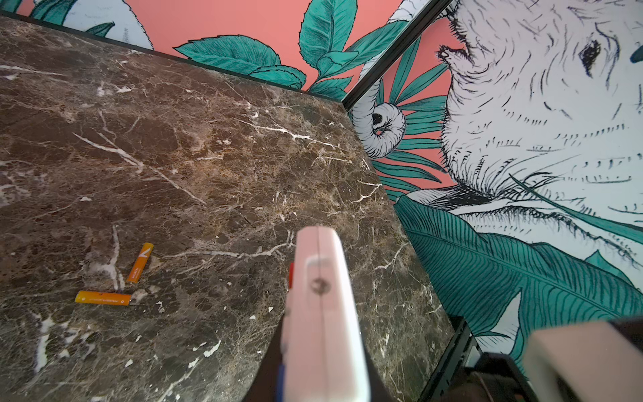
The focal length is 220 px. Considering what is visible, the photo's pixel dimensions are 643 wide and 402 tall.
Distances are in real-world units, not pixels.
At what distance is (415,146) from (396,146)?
6.2cm

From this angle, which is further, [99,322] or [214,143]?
[214,143]

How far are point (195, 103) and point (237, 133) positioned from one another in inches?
3.37

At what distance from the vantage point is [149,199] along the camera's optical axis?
30.1 centimetres

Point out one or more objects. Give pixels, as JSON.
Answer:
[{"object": "remote", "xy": [322, 295]}]

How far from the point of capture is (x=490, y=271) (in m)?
0.58

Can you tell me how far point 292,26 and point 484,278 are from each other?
75.9 cm

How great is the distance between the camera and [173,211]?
31.2cm

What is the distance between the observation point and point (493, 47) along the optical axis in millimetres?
538

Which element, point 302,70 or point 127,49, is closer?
point 127,49

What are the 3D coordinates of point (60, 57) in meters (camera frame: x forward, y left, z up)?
(0.310, 0.351, 0.176)

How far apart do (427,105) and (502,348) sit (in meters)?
0.64

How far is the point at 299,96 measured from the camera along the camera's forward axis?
0.63 m

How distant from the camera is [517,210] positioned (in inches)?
20.97

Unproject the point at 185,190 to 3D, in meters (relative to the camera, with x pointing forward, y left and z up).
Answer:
(0.335, 0.192, 0.004)

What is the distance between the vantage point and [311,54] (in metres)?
0.60

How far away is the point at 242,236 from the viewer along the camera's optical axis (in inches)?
14.06

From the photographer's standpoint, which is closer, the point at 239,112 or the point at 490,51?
the point at 239,112
